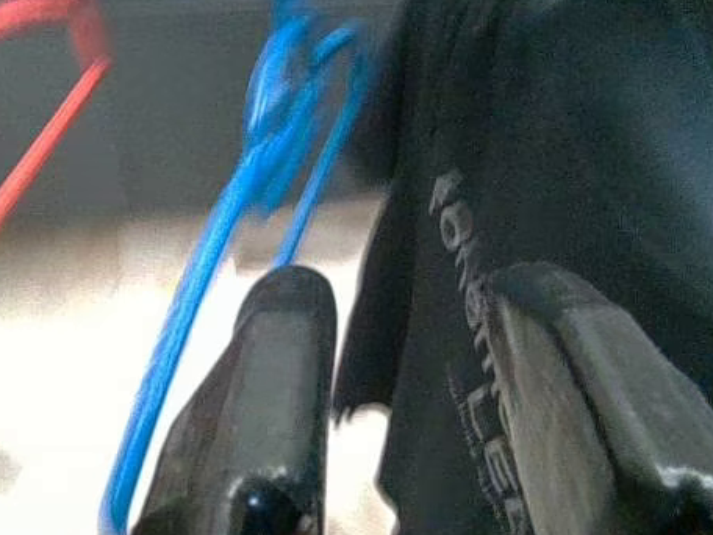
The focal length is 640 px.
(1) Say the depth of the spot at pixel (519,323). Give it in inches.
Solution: 3.3 in
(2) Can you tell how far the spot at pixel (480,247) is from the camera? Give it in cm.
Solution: 29.9 cm
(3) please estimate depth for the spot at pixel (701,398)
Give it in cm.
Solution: 6.9 cm
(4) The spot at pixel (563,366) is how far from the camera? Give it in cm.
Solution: 7.2 cm
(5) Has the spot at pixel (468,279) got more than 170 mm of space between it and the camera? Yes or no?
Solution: yes
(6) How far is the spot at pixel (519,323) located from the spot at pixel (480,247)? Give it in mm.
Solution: 218 mm
